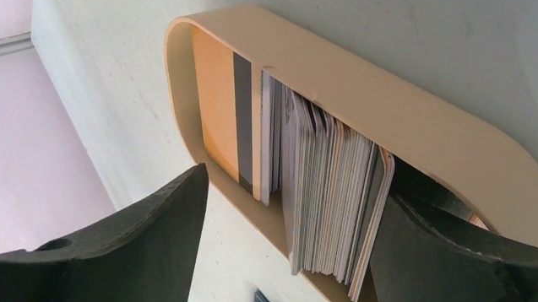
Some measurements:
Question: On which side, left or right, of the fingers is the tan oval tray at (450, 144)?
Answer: right

